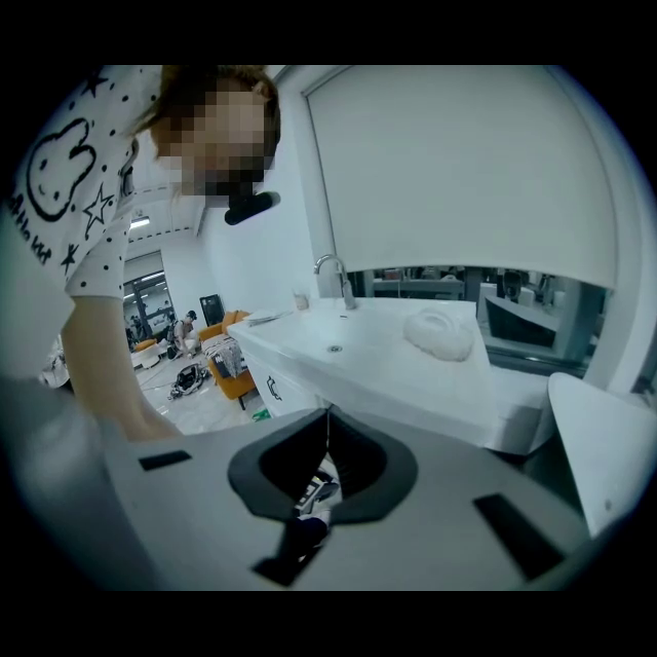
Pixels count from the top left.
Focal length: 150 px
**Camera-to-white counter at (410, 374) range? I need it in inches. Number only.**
10.4

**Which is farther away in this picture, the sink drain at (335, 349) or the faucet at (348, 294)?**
faucet

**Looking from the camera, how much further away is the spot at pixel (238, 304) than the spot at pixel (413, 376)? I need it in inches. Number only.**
66.3

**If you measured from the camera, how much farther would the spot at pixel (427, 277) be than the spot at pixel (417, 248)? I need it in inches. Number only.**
18.6

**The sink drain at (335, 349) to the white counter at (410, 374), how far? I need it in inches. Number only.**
8.5

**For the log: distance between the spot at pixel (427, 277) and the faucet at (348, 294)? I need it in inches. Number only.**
34.6

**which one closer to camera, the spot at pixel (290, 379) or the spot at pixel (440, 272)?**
spot at pixel (290, 379)

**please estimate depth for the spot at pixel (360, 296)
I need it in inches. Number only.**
46.8

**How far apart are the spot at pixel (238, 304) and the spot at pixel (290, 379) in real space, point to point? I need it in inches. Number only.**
74.4

